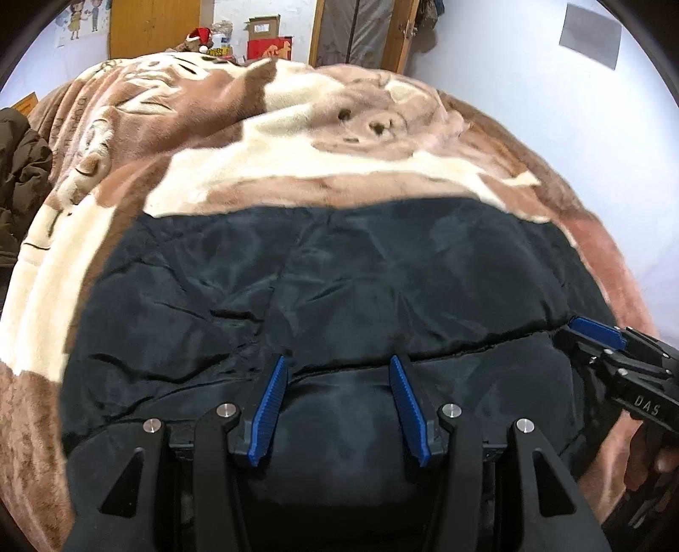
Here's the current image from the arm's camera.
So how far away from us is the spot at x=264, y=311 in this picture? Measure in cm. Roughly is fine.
13 cm.
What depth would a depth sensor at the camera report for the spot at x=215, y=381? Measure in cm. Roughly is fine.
11 cm.
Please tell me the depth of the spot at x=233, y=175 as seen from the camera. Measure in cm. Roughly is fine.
31 cm.
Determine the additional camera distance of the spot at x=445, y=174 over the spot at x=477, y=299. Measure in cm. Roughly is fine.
26 cm.
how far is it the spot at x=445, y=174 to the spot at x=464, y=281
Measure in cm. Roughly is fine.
34 cm.
